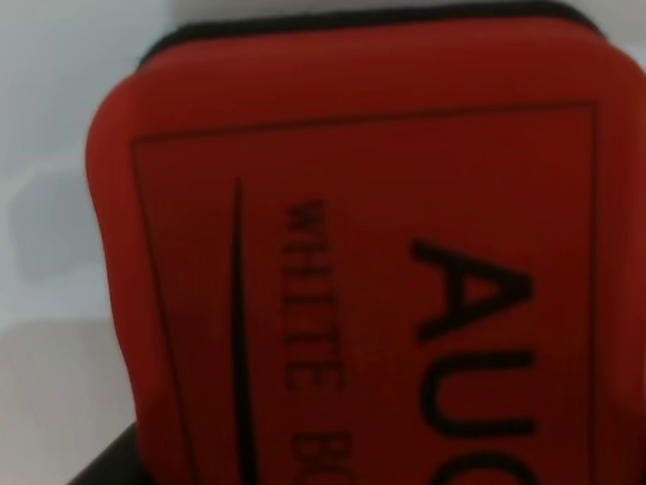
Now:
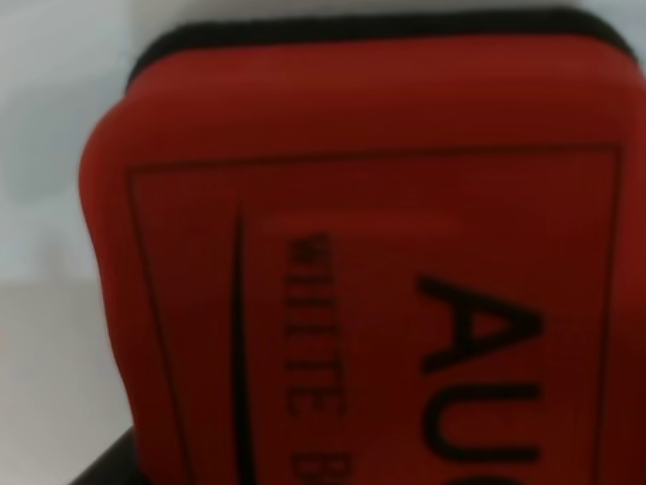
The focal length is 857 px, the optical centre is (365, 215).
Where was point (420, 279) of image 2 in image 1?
moved
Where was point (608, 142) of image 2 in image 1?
moved
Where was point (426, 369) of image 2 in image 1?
moved
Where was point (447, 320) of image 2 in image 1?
moved
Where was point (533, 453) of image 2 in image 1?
moved
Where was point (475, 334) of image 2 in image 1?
moved
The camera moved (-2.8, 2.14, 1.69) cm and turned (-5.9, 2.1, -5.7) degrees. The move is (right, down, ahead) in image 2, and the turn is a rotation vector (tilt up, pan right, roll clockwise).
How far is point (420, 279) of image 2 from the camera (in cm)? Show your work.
Match in image 1: it moved, so can't triangulate
Estimated depth ≈ 8.0 cm
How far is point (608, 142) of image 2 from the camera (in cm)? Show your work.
Match in image 1: it moved, so can't triangulate
Estimated depth ≈ 7.5 cm
